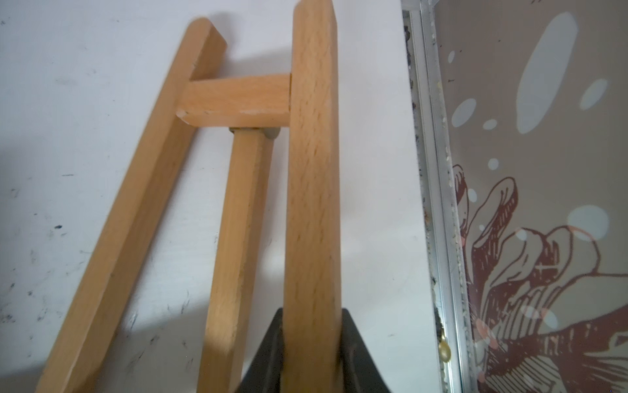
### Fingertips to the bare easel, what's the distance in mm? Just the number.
92

